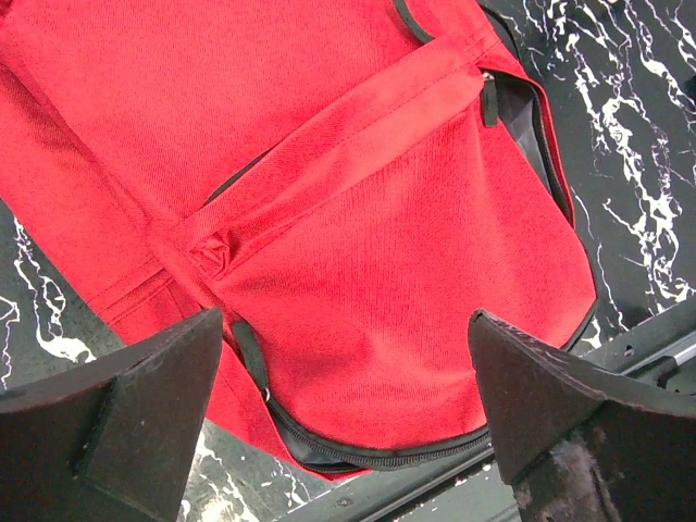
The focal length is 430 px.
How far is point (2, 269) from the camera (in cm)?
28.8
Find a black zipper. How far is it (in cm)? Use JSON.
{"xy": [381, 451], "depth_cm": 24.7}
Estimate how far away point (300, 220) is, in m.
0.261
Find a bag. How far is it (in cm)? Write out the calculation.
Pixel: (359, 216)
Edges: (22, 225), (571, 225)
Size in pixels = 571 - 22 = 549 px
Real size ≈ 37.4 cm
Depth = focal length × real size / size in pixels = 430 × 37.4 / 549 = 29.3 cm
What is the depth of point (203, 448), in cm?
30.6
